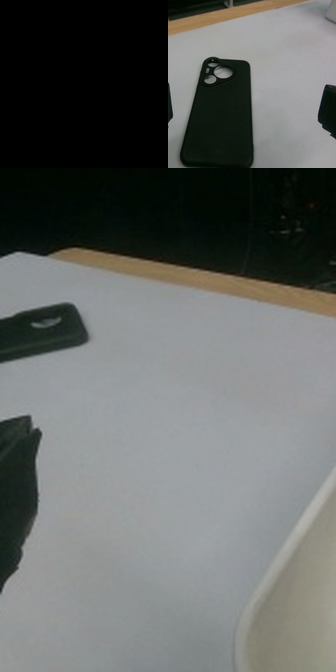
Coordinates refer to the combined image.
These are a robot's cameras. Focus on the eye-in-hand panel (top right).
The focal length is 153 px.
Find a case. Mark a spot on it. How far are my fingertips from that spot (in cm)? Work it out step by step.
Where the fingertips would meet: at (244, 94), depth ~ 11.4 cm
Case: at (220, 115), depth ~ 18.7 cm
Ahead = object depth - fingertip depth = 18.7 - 11.4 = 7.3 cm
Right of the fingertips ~ -2.2 cm
Down from the fingertips ~ 3.1 cm
Distance = sqrt(ahead**2 + right**2 + down**2) = sqrt(7.3**2 + (-2.2)**2 + 3.1**2) = 8.2 cm
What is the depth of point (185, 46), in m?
0.288
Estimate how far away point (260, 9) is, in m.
0.449
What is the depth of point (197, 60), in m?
0.265
